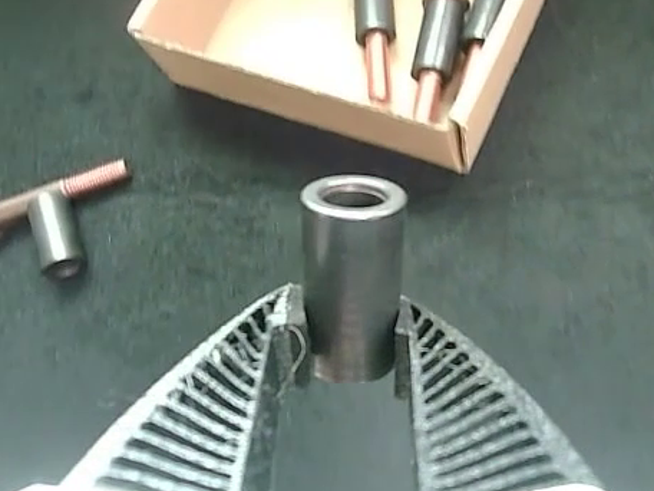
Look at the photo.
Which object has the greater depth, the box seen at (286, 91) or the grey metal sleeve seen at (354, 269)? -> box
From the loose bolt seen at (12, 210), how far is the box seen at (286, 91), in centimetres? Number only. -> 13.9
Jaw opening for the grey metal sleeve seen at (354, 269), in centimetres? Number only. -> 1.8
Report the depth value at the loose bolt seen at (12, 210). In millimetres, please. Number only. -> 296
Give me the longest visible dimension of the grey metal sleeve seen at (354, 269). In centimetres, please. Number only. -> 4.0
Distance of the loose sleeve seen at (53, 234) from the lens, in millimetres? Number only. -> 283
